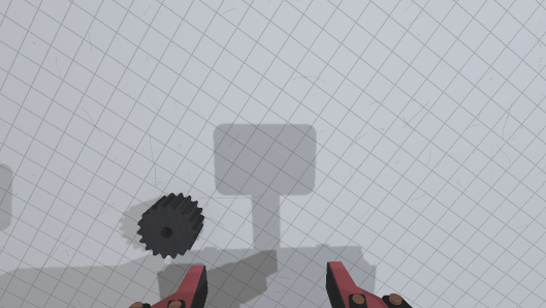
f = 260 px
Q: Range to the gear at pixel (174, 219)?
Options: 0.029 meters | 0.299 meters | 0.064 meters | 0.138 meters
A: 0.138 meters
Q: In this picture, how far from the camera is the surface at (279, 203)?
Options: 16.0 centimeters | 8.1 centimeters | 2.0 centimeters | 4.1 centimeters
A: 16.0 centimeters
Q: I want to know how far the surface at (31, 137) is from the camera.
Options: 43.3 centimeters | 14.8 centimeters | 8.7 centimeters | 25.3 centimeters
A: 14.8 centimeters
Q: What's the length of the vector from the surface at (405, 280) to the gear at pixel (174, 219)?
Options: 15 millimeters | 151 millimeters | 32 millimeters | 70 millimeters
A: 151 millimeters
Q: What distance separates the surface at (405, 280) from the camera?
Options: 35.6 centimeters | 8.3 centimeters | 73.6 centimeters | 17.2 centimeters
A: 17.2 centimeters
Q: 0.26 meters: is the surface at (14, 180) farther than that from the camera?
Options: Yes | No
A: No
